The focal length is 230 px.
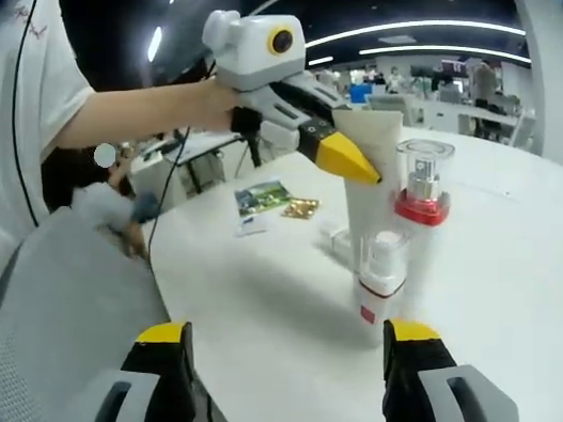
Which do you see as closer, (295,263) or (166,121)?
(166,121)

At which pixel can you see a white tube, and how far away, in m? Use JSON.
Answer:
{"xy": [369, 206], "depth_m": 0.174}

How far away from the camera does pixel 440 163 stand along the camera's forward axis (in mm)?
115

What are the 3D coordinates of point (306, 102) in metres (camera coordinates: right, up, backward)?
(0.022, 0.103, -0.196)

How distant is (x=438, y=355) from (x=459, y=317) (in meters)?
0.17

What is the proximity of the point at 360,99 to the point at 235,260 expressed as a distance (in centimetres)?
284.7

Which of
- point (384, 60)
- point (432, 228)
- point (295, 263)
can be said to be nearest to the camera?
point (432, 228)

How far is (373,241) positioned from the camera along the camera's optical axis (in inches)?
5.24

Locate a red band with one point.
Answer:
(382, 296)

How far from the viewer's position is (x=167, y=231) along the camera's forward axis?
1.606 ft

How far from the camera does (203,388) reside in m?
0.17

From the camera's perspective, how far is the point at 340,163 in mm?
157

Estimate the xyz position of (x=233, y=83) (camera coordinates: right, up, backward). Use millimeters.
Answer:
(-43, 112, -174)

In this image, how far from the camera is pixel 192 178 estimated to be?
178.9 cm

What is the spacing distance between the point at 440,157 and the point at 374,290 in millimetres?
97

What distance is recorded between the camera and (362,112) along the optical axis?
14.8 cm

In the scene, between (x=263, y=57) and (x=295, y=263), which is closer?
(x=263, y=57)

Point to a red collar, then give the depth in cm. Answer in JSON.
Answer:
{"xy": [421, 186], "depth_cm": 12.9}

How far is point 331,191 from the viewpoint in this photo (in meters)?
0.48

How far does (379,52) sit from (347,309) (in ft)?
18.79
